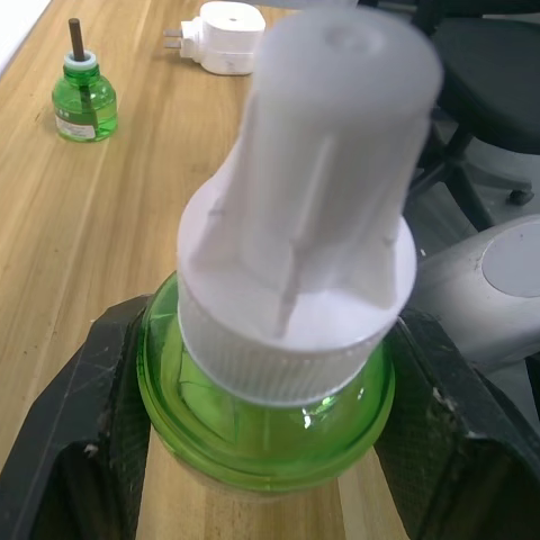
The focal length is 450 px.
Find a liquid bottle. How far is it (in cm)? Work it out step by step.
Location: (266, 376)
Edge pixels: (178, 227), (415, 271)
Size in pixels = sqrt((415 - 178)^2 + (271 - 227)^2) = 241 px
Real size ≈ 3.2 cm
Depth = focal length * real size / size in pixels = 450 * 3.2 / 241 = 6.0 cm
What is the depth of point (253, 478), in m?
0.064
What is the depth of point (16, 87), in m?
0.342
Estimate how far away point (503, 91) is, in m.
0.820
